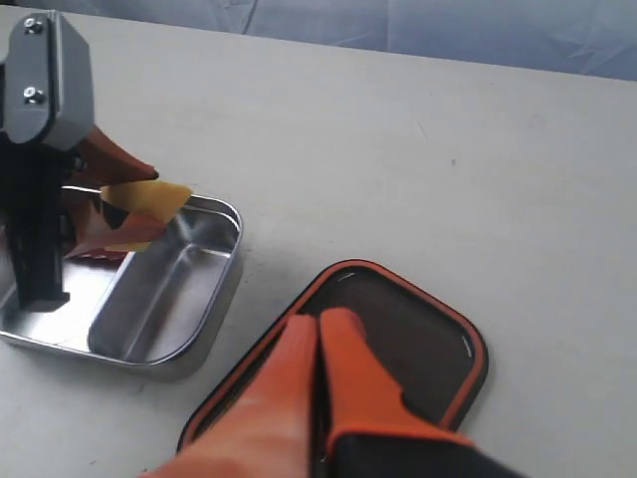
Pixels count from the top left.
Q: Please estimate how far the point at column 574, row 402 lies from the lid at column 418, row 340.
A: Roughly 11.5 cm.
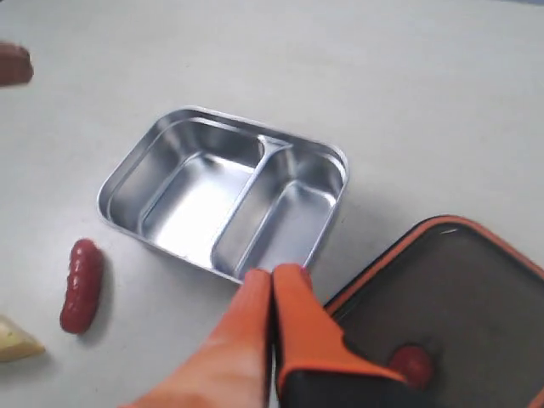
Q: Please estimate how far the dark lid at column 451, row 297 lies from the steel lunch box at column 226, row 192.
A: Roughly 23.7 cm.
